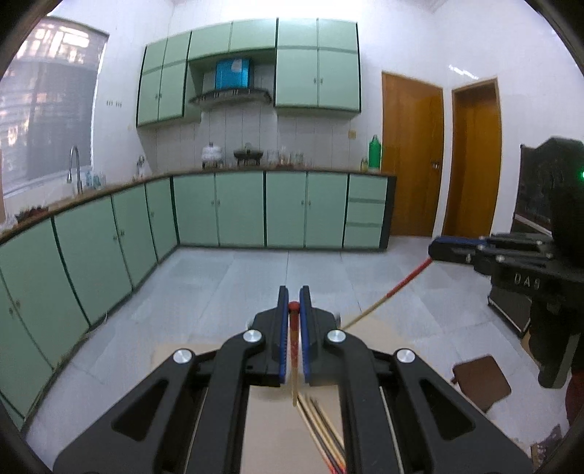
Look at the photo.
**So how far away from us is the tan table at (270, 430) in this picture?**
0.26 metres.

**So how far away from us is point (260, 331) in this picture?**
0.09 metres.

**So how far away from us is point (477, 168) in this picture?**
1.86 metres.

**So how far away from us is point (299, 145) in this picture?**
2.30 metres.

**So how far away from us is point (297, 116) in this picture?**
2.19 metres.

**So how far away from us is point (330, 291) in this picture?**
1.53 metres.

